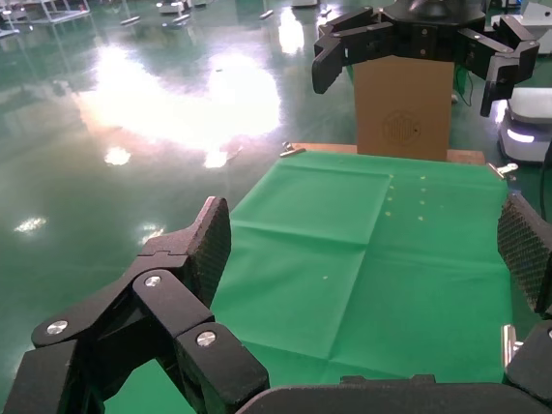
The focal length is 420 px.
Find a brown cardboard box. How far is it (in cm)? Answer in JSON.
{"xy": [402, 85], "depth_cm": 144.1}
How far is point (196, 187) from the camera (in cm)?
220.8
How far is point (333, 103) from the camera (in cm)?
304.2
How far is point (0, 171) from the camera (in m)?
2.381
